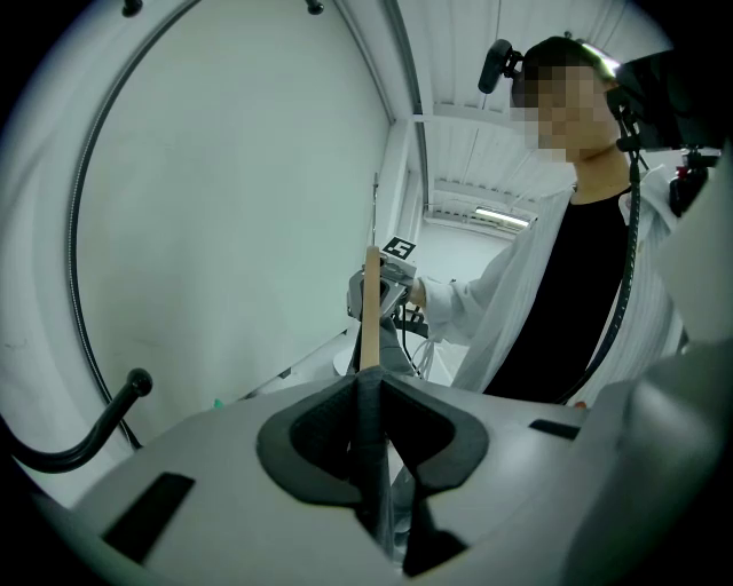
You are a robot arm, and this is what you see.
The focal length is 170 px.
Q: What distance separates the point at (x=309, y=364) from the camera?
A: About 113 centimeters.
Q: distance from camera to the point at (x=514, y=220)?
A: About 280 centimeters.
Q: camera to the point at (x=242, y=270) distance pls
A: About 53 centimeters.
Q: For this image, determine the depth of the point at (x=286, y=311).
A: About 82 centimeters.
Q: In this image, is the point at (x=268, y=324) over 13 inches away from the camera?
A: Yes.
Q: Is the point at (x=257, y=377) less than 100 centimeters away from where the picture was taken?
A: Yes.
